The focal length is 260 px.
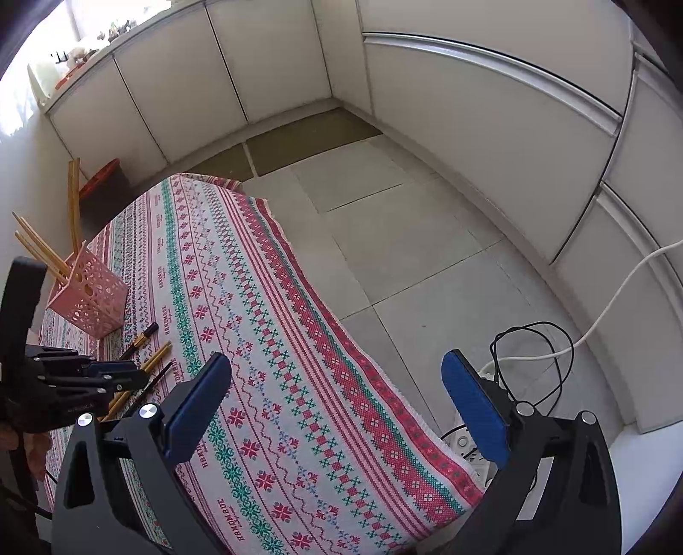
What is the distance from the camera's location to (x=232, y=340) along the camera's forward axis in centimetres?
22.2

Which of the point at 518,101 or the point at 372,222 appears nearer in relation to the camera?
the point at 518,101

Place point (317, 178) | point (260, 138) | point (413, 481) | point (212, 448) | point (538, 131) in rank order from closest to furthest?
point (413, 481), point (212, 448), point (538, 131), point (317, 178), point (260, 138)

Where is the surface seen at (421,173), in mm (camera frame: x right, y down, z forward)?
(252, -323, 709)

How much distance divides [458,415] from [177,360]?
410 mm

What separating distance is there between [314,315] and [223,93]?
108.1 centimetres

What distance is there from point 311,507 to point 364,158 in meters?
0.870

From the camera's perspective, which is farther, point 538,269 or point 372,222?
point 372,222

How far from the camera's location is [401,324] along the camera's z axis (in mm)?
481

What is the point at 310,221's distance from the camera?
667 millimetres

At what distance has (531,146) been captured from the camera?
1.021 ft

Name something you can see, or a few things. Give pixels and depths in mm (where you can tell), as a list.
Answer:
- holder (92,299)
- power strip (468,448): 312 mm

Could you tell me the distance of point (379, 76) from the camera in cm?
60.7

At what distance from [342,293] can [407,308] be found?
5.30 inches

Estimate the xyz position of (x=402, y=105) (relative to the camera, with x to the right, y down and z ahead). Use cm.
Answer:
(18.4, -50.0, 60.6)

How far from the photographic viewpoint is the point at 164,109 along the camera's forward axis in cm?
72.4

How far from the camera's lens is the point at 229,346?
0.720ft

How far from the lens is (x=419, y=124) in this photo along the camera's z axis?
0.591 metres
